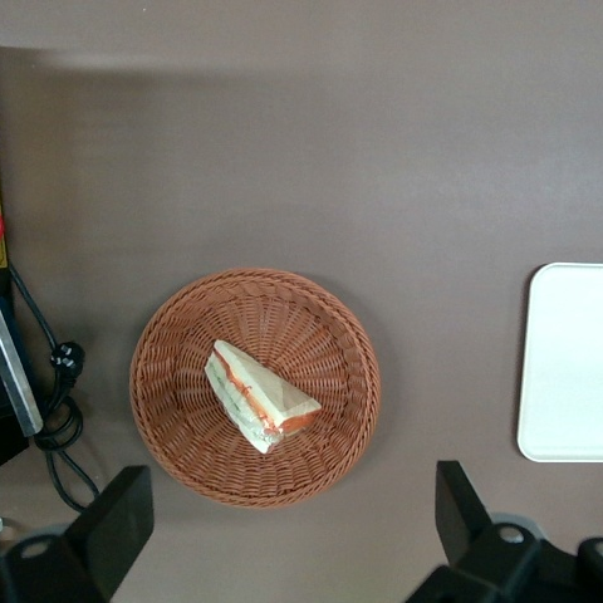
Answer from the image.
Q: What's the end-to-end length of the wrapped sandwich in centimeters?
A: 13.5
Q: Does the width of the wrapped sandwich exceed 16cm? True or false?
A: false
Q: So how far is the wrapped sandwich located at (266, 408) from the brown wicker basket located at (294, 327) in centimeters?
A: 12.3
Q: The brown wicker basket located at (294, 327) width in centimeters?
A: 28.7
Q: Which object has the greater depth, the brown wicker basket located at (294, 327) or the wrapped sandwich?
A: brown wicker basket
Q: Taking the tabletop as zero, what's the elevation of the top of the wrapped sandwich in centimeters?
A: 12.4
